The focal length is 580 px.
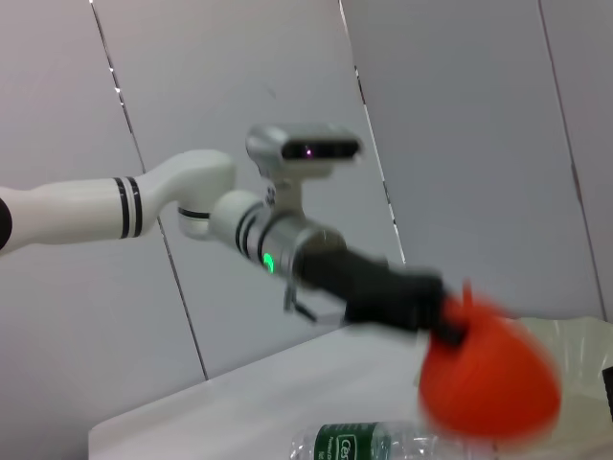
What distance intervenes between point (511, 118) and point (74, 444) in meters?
0.785

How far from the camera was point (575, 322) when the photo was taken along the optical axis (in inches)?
25.26

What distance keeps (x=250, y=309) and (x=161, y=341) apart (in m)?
0.152

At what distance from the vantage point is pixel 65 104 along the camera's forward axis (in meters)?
0.861

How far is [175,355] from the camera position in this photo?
3.074 ft

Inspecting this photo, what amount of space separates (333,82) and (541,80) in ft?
1.303

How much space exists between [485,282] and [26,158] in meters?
0.706

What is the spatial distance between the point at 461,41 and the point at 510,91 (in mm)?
104

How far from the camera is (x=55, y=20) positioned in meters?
0.849

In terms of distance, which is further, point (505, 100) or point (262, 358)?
point (262, 358)

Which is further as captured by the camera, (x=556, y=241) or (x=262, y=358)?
(x=262, y=358)

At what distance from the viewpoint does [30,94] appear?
84.3 cm

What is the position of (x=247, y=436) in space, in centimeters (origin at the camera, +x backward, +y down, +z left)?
(-70.5, 24.8, 7.9)

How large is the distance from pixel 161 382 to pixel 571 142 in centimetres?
69.0

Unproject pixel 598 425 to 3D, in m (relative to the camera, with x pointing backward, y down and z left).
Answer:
(-0.527, 0.175, -0.257)

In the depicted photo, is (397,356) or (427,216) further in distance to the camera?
(427,216)

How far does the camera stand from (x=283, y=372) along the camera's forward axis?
89.2 cm

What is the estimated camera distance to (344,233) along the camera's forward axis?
40.92 inches

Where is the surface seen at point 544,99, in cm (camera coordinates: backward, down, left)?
(-70.8, -16.0, -28.0)

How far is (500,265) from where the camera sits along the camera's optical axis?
2.820 ft

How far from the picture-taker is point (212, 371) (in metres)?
0.957
